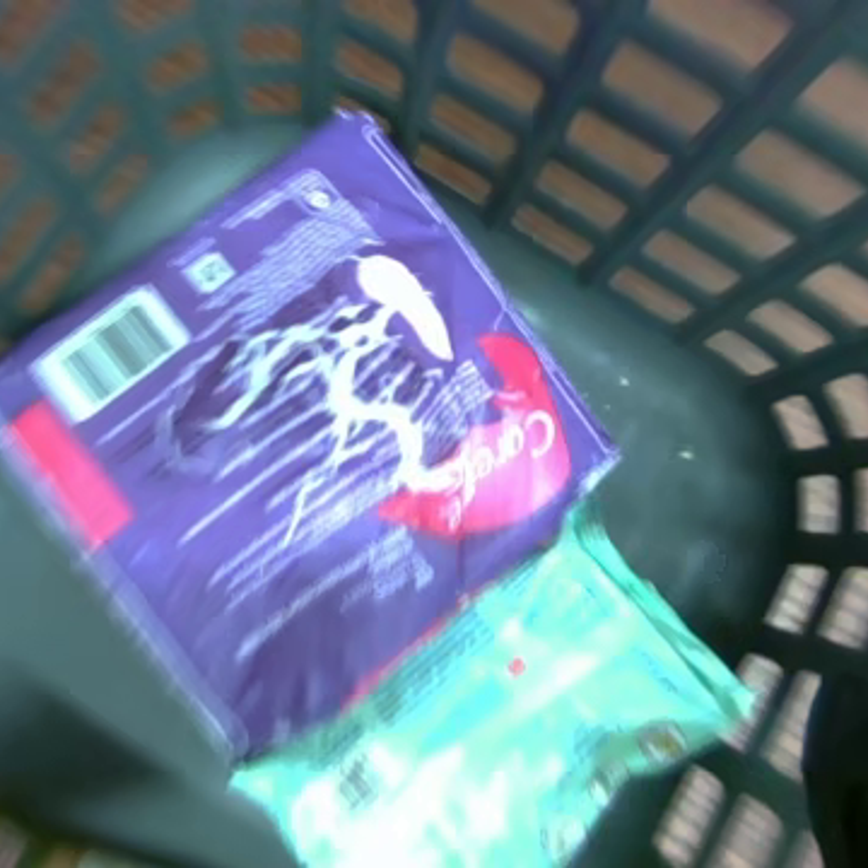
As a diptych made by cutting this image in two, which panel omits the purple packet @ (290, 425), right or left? right
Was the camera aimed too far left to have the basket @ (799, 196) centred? yes
